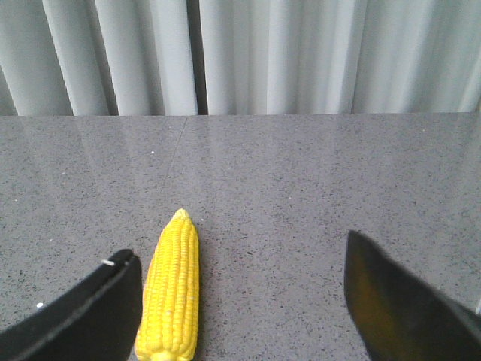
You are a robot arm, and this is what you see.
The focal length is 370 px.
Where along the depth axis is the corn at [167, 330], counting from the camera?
285 millimeters
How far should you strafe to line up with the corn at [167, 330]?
Left 58 millimeters
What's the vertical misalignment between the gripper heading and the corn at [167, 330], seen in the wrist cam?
Down 143 millimeters
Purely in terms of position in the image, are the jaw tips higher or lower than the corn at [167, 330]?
Higher
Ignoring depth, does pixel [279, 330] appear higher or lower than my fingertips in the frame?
Lower
